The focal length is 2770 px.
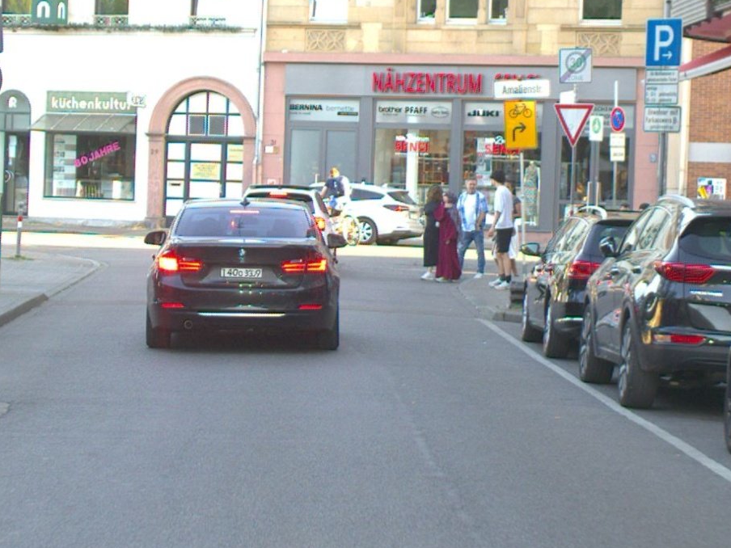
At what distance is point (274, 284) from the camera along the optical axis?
24805 millimetres

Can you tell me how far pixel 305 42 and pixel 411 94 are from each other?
3.27 metres

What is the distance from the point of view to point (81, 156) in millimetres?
73878

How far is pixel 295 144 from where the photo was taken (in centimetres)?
7119

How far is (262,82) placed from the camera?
71551mm

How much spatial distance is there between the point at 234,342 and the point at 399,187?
3874 cm

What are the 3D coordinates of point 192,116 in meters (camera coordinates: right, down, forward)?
(-4.51, -4.09, 72.44)

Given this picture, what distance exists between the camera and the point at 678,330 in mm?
20564

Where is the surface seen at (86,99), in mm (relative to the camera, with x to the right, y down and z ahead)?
(-7393, -4625, 73386)

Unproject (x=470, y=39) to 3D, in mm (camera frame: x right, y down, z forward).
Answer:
(2615, -5834, 69323)

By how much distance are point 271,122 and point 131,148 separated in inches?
159

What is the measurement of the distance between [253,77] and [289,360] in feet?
155

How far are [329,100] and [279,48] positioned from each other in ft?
6.30

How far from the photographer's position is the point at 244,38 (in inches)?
2822

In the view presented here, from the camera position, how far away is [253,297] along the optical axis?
24.7 metres

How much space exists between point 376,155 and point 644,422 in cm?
5058

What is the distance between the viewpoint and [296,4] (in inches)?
2800

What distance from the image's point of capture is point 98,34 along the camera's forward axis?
240 feet
